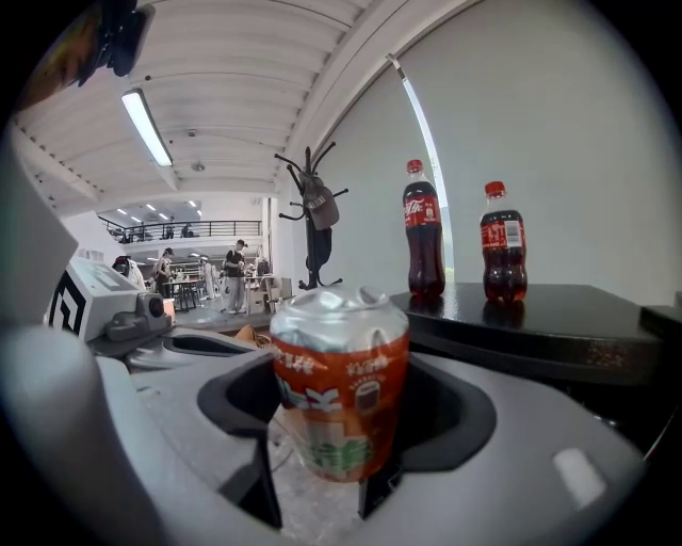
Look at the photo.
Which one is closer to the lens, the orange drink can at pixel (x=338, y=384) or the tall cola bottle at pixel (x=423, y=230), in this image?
The orange drink can
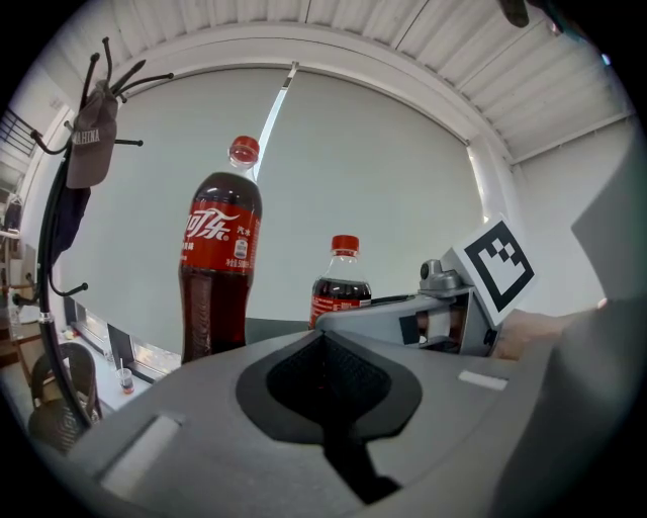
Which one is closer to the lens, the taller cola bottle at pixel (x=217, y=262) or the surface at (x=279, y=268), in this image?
The taller cola bottle at pixel (x=217, y=262)
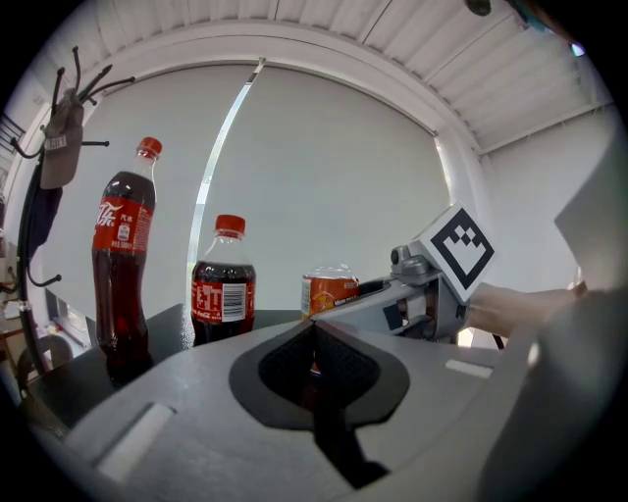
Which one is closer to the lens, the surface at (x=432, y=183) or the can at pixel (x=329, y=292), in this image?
The can at pixel (x=329, y=292)
